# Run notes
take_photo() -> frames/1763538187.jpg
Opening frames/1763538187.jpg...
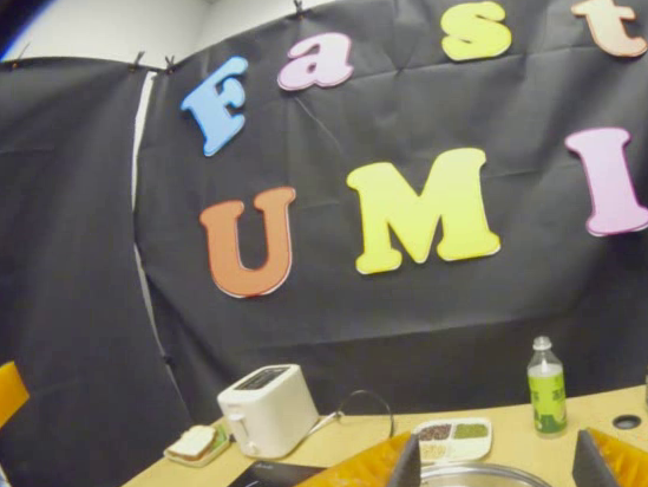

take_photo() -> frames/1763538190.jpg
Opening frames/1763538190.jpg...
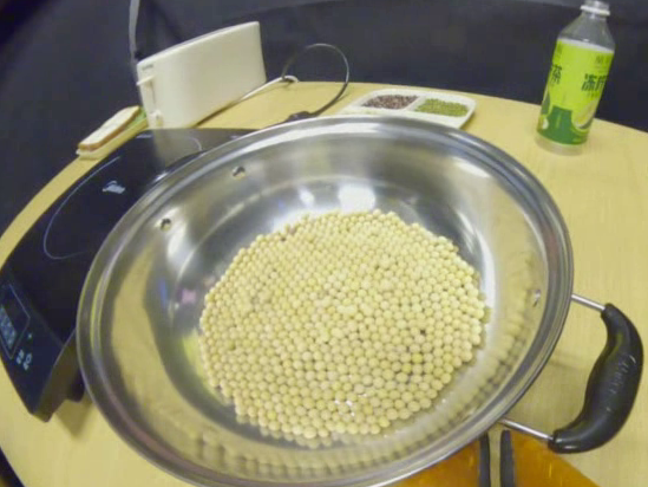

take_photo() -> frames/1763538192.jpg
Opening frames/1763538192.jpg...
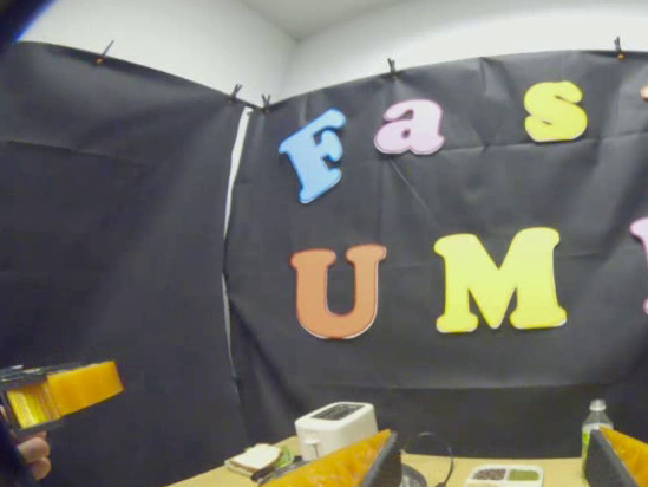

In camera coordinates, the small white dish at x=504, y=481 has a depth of 56.2 centimeters.
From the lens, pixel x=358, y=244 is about 117.5 centimeters away.
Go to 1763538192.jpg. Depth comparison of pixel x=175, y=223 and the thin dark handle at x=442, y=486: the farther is pixel x=175, y=223.
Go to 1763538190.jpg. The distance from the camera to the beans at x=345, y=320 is 20.5 centimeters.
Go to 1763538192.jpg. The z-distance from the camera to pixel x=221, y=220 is 133.4 centimeters.
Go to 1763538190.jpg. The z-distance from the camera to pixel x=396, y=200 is 25.0 centimeters.
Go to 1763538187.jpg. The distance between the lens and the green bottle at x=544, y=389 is 50.1 centimeters.
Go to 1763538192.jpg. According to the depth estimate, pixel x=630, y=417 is 62.3 centimeters from the camera.
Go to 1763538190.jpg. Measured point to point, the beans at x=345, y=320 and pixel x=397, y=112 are 34.0 centimeters apart.
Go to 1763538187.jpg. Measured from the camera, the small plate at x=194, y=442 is 70.7 centimeters away.
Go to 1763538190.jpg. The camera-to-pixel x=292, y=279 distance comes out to 23.7 centimeters.
